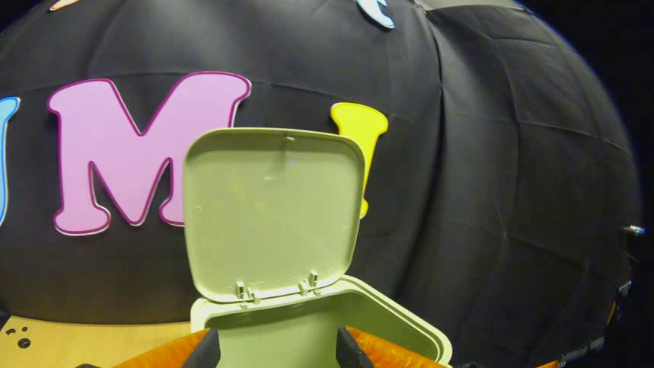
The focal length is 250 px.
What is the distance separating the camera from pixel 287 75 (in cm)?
43.4

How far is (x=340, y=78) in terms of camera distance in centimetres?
50.3

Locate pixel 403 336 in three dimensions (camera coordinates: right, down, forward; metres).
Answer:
(0.093, 0.173, 0.202)

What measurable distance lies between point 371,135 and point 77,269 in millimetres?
725

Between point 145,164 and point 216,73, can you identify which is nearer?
point 145,164

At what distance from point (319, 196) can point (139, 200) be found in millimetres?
306

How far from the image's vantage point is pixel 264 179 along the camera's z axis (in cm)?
22.7

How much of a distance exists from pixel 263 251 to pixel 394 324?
0.561ft

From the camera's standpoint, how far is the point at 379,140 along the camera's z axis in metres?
0.59

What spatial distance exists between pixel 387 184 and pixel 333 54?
38.2 centimetres

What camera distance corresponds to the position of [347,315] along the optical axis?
0.28m

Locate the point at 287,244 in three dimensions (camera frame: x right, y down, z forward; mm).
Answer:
(-41, 72, 249)

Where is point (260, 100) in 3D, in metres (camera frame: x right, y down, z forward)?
(-0.111, -0.178, 0.412)

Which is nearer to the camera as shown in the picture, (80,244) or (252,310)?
(252,310)

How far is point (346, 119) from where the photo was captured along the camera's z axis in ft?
1.72

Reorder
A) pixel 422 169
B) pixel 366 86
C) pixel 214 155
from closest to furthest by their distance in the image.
pixel 214 155, pixel 366 86, pixel 422 169

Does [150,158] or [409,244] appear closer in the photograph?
[150,158]

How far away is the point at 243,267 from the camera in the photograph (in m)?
0.23

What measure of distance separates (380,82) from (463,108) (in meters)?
0.35

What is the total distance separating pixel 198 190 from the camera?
0.643ft

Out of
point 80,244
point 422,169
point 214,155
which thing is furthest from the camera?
point 422,169

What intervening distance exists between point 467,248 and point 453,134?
15.65 inches

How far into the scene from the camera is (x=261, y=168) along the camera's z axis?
0.737 feet
